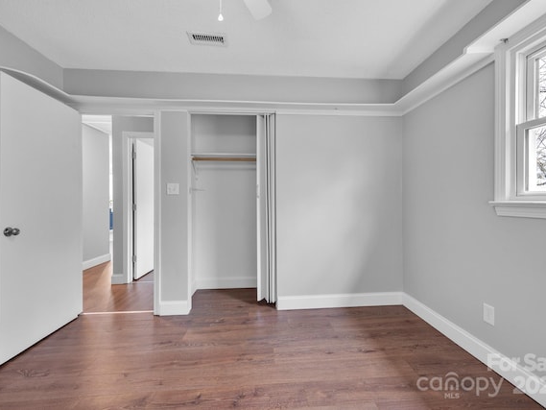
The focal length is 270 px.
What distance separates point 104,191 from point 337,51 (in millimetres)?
4828

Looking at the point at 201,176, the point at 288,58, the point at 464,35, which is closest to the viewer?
the point at 464,35

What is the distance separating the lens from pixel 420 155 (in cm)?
265

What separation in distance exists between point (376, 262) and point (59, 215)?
3144 millimetres

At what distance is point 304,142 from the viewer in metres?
2.91

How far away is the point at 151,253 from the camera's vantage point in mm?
4450

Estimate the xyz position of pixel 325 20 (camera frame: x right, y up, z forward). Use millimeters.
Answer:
(397, 1377, 2038)

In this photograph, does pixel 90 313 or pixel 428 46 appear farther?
pixel 90 313

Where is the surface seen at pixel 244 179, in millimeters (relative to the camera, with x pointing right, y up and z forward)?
(-375, 342, 3623)

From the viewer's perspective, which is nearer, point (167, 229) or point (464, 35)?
point (464, 35)

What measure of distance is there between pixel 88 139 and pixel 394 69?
496 cm

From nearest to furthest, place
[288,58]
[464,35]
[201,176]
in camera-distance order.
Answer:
[464,35] → [288,58] → [201,176]

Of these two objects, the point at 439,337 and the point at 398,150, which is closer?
the point at 439,337

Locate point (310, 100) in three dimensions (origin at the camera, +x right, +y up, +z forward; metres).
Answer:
(0.40, 1.12, 2.91)

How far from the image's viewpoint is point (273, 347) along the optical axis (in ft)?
7.04

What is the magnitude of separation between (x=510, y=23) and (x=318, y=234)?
7.00 ft

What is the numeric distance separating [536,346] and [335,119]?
2369 mm

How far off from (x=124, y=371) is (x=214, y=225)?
1960mm

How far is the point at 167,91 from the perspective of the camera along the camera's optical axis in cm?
284

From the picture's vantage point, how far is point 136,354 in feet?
6.82

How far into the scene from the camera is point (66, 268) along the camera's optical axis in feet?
8.57

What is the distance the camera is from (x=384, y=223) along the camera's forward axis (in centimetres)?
297

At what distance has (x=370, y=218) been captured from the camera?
2956mm
